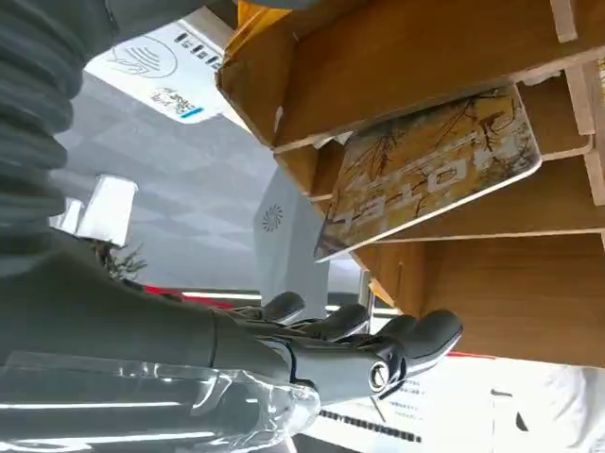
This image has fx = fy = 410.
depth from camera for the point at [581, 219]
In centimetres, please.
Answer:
10.8
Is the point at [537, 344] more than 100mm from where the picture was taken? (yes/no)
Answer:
yes
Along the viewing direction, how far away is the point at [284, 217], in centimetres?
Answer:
131.0
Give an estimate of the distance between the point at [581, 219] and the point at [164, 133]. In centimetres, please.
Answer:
215.7
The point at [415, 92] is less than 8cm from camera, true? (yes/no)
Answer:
no
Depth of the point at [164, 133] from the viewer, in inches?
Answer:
81.7
